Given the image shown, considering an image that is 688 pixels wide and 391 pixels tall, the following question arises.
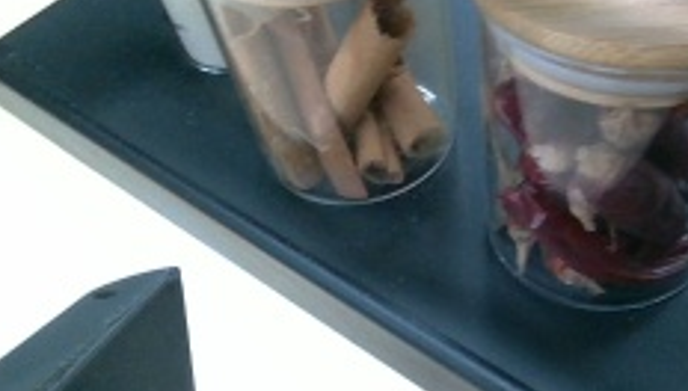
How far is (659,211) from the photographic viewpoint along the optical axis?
135mm

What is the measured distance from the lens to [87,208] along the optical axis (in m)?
0.244

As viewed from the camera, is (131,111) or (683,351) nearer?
(683,351)

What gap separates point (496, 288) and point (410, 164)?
4.9 centimetres

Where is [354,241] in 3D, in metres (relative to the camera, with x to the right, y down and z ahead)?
(0.004, 0.014, 0.195)

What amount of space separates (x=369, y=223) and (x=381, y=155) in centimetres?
2.1

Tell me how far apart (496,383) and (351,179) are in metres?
0.078

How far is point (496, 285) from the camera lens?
17.5 centimetres

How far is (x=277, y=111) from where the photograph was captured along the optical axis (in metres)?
0.184

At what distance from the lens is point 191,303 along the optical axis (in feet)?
0.681

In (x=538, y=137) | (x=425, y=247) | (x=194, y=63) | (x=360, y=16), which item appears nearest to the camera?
(x=538, y=137)

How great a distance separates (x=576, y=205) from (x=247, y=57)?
0.298 ft

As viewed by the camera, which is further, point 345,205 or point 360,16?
point 345,205

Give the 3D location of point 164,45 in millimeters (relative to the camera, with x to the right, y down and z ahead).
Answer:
(-72, -60, 279)

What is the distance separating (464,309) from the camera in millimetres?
172

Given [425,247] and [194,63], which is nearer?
[425,247]

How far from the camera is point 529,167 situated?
141 millimetres

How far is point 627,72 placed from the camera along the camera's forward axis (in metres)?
0.106

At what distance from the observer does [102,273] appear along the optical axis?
0.730 feet

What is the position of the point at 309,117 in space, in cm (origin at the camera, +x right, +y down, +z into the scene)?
(-0.9, -2.1, 18.4)

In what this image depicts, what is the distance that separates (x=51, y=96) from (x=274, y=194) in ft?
0.373

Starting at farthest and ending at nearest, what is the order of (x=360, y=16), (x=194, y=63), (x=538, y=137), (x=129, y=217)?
(x=194, y=63), (x=129, y=217), (x=360, y=16), (x=538, y=137)

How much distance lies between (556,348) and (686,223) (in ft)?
0.148
